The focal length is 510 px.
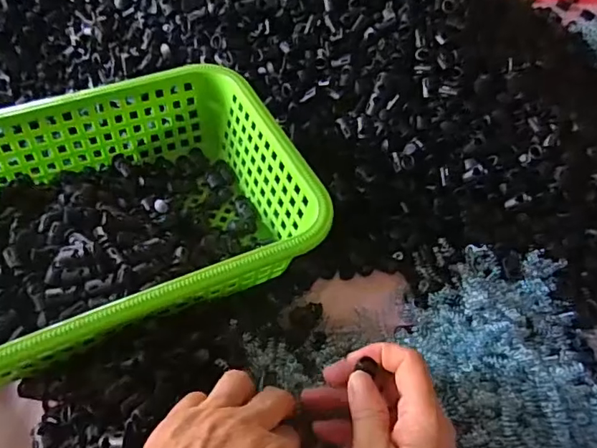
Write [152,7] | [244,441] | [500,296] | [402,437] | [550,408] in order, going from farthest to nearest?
[152,7]
[500,296]
[550,408]
[402,437]
[244,441]

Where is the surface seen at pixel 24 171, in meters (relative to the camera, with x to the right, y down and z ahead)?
(-0.232, -0.044, 0.431)

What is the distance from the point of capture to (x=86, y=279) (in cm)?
34.8

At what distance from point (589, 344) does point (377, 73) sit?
0.286 meters

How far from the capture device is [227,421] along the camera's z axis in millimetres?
257

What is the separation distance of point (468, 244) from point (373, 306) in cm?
9.8

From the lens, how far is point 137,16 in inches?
19.90

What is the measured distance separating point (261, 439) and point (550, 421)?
0.213 metres

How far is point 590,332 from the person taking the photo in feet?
1.380

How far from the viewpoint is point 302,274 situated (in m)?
0.435

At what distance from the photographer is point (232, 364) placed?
0.345 m

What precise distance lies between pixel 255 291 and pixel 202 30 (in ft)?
0.841

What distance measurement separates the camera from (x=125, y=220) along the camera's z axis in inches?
15.46

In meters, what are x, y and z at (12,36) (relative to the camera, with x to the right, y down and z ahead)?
(-0.297, -0.194, 0.534)

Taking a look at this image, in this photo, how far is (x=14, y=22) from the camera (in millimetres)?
536

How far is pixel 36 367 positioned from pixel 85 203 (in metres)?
0.129

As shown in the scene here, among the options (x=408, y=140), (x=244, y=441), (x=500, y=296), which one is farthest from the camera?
(x=408, y=140)

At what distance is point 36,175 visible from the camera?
43.7 centimetres

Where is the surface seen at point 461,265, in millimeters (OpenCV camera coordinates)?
(136, 35, 425)

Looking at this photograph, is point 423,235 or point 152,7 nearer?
point 423,235

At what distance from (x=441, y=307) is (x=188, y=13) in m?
0.357

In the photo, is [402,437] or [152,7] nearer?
[402,437]

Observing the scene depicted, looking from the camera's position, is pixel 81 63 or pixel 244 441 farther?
pixel 81 63
